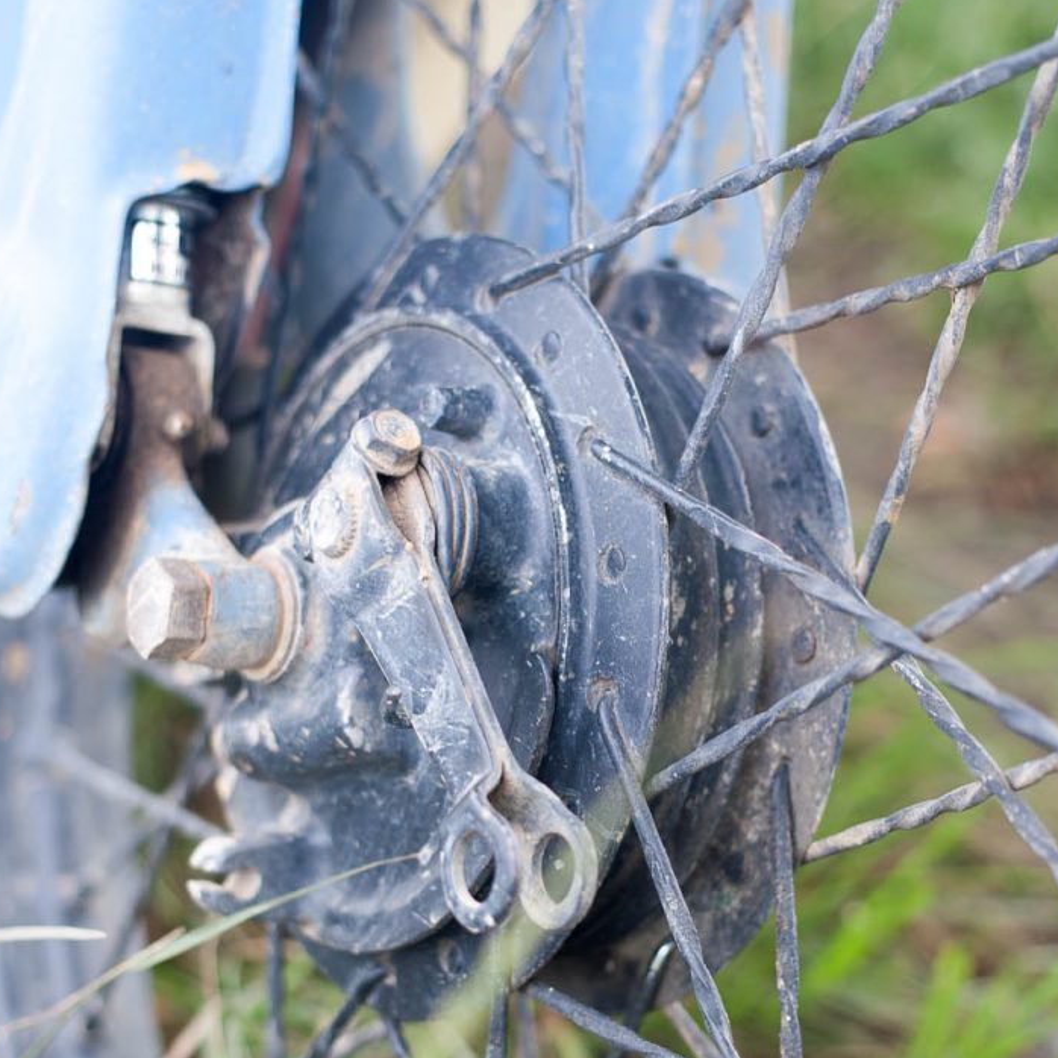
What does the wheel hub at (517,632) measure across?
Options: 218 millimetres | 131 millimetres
131 millimetres

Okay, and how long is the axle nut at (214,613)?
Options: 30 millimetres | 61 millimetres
30 millimetres

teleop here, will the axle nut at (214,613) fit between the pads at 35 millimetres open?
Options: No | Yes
Yes

